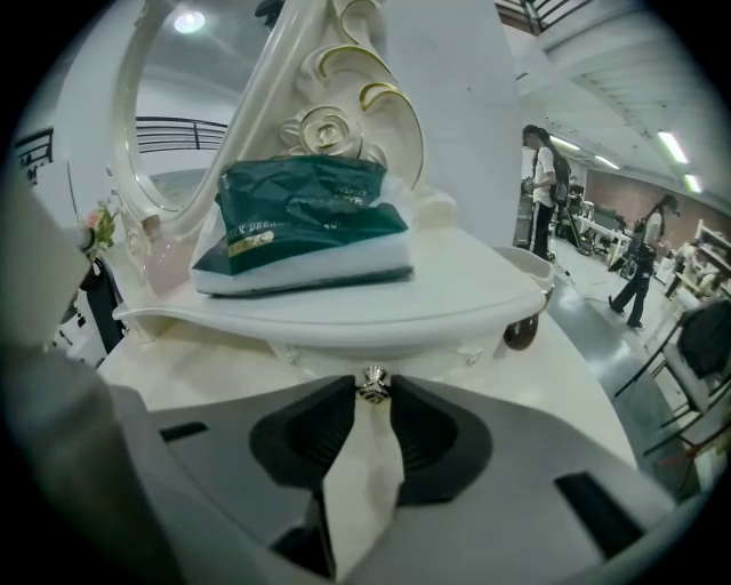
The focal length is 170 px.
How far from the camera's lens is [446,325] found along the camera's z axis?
67mm

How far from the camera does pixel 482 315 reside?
0.067 metres

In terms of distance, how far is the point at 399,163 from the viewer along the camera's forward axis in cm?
13.5

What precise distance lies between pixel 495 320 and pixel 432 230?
12.9 cm

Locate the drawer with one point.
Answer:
(307, 355)

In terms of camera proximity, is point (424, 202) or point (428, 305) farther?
point (424, 202)

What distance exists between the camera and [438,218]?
166 millimetres

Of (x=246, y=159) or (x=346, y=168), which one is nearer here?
(x=346, y=168)

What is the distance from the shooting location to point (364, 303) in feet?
0.267

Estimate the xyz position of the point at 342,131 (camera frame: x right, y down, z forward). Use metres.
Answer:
(-0.023, -0.133, 0.113)

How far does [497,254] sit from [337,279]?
117 mm

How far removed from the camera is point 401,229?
7.7cm

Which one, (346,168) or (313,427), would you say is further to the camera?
(346,168)

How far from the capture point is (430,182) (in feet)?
0.551

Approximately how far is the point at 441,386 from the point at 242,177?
6.91 inches

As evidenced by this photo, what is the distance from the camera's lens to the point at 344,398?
8.9 cm

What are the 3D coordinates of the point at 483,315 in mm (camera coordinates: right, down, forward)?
(50, 11, 67)
